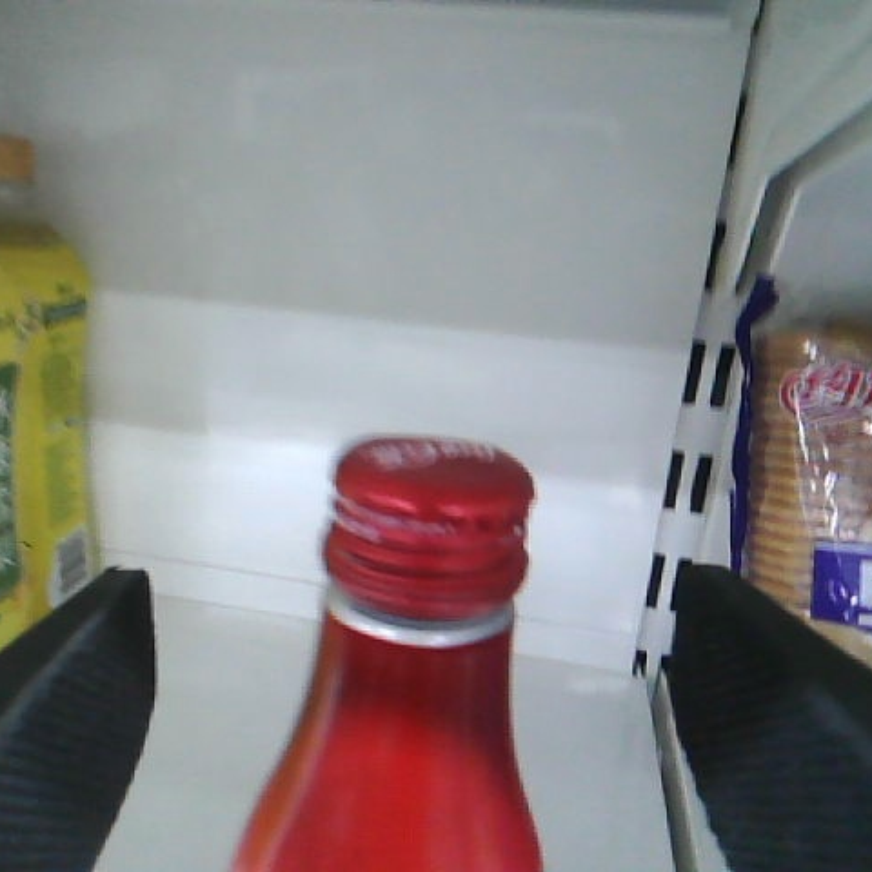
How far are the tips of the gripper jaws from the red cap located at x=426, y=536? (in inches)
Looks like 0.7 inches.
